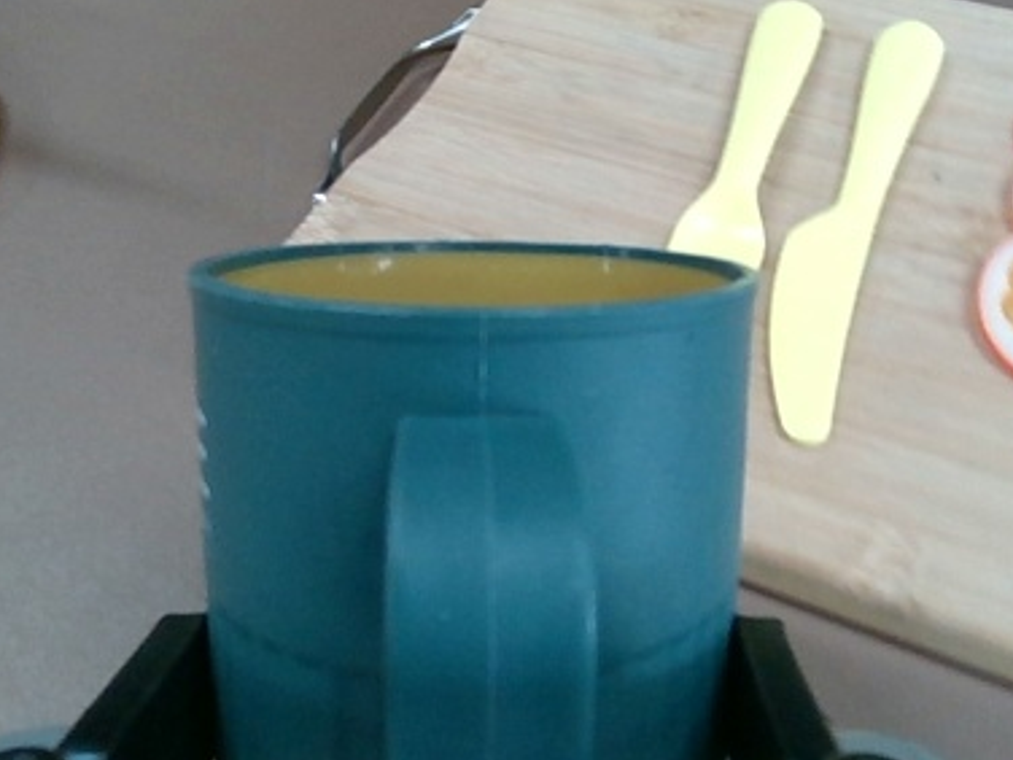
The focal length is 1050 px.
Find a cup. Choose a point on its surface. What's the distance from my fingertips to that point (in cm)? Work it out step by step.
Where the fingertips would meet: pixel (471, 695), depth ≈ 16.4 cm
Cup: pixel (478, 505), depth ≈ 9.9 cm
Ahead = object depth − fingertip depth = 9.9 − 16.4 = -6.5 cm
Right of the fingertips ≈ 0.5 cm
Down from the fingertips ≈ -4.3 cm
Total distance = √(ahead² + right² + down²) = √((-6.5)² + 0.5² + (-4.3)²) = 7.8 cm
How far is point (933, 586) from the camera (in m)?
0.23
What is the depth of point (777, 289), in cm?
28.3
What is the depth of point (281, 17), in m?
0.42
